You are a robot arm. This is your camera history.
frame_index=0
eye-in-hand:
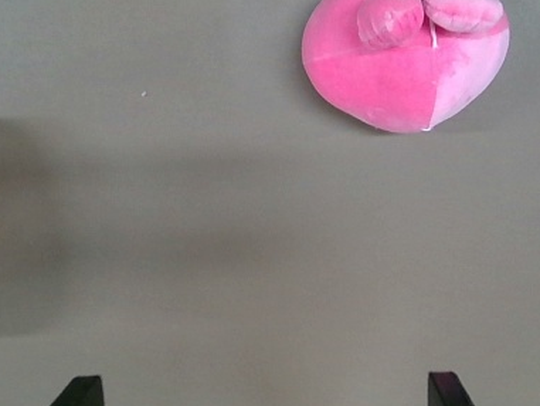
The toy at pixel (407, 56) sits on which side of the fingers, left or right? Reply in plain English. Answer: Should be right.
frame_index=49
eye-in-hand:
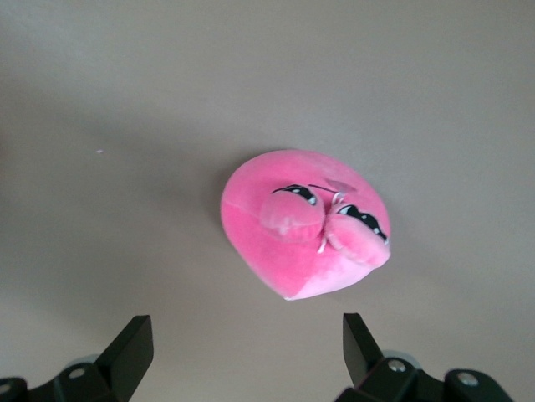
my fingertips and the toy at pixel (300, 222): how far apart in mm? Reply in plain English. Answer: Estimated at 91 mm.
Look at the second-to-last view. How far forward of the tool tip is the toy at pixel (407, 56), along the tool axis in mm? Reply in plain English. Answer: About 293 mm.
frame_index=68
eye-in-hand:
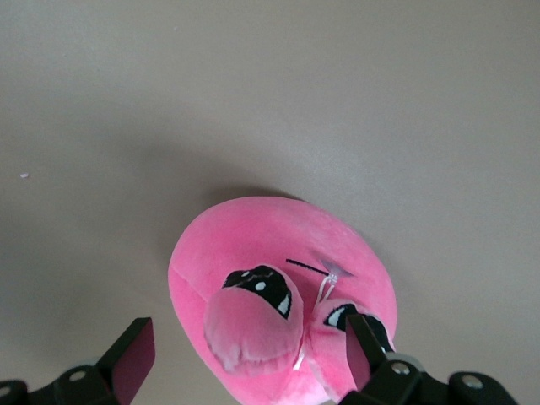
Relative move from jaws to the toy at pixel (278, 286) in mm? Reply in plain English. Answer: Go 15 mm right, 15 mm up and 11 mm forward.
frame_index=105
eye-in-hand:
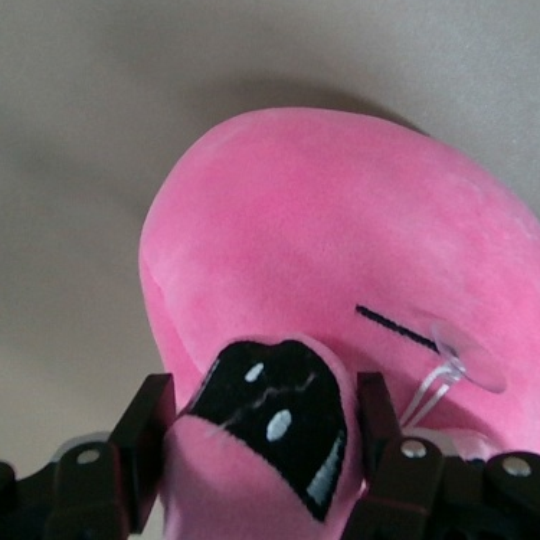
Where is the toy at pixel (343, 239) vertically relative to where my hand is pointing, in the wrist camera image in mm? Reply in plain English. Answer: Nudge it 43 mm up.
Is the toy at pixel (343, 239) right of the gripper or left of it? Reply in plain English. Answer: From what I can see, right.
